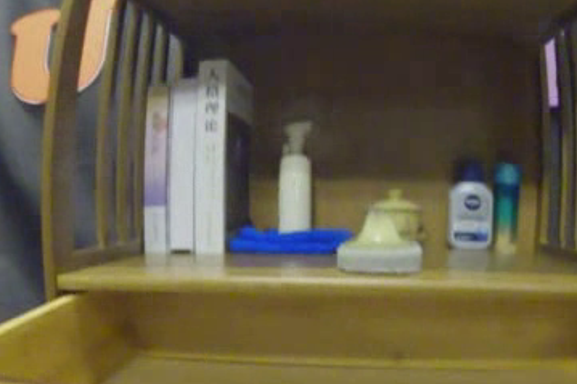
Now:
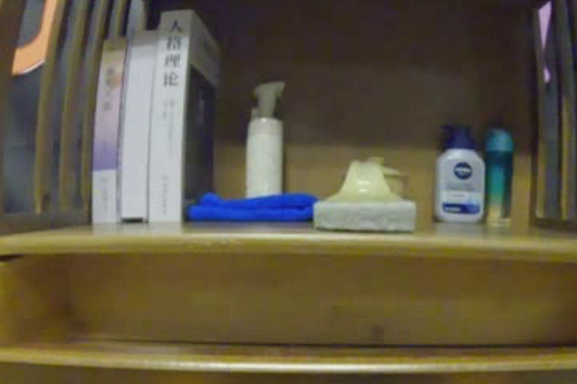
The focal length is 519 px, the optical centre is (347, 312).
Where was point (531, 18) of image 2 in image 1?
[537, 54]
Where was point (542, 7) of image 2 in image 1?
[547, 43]
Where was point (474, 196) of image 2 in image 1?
[483, 225]
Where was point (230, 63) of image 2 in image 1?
[262, 102]
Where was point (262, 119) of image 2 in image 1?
[293, 156]
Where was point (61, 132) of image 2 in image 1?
[117, 172]
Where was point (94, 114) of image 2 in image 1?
[143, 155]
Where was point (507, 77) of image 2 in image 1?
[515, 111]
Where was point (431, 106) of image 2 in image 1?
[445, 140]
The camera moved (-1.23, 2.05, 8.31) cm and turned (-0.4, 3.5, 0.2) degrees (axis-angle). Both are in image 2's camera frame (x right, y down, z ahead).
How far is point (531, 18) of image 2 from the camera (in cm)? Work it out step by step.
Match in image 1: (537, 54)
Lens distortion: too large to triangulate
Depth by eye ≈ 56.2 cm
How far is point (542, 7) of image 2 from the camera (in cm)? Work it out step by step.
Match in image 1: (547, 43)
Lens distortion: too large to triangulate
Depth by eye ≈ 53.3 cm
